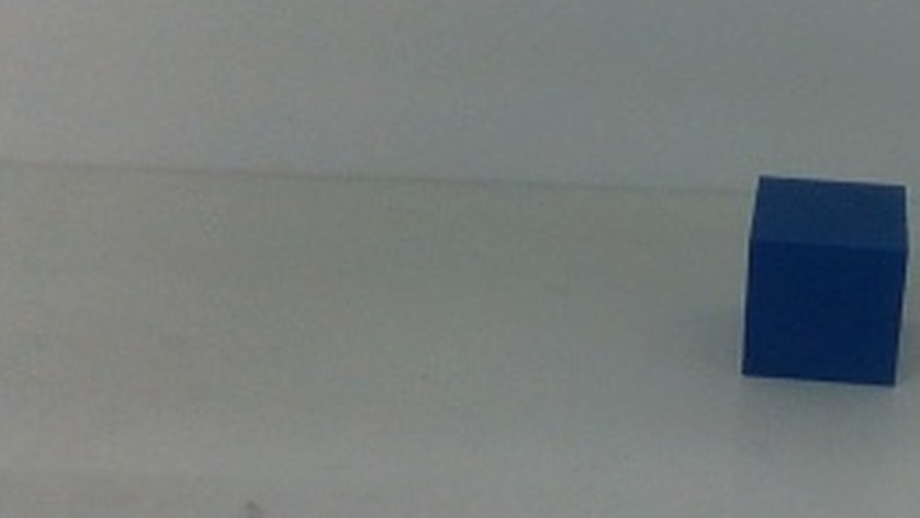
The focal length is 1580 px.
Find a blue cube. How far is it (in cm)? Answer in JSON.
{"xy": [827, 253], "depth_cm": 49.3}
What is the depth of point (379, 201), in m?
0.637
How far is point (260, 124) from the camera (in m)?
0.647
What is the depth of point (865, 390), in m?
0.518
